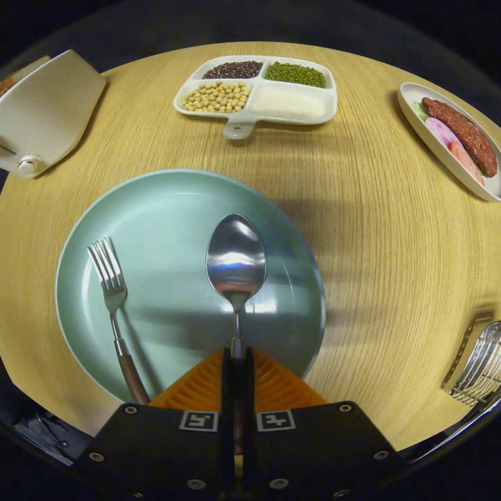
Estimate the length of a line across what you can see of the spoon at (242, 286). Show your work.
True size ~ 3.2 cm
Edge pixels: (213, 286), (261, 286)
Apparent size = 261 - 213 = 48 px
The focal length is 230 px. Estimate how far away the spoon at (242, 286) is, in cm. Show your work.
Distance from the camera = focal length * true size / apparent size = 230 * 3.2 / 48 = 15.3 cm
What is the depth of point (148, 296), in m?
0.168
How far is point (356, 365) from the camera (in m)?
0.157
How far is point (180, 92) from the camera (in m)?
0.176
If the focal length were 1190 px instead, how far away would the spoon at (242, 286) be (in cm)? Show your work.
Distance from the camera = focal length * true size / apparent size = 1190 * 3.2 / 48 = 79.3 cm
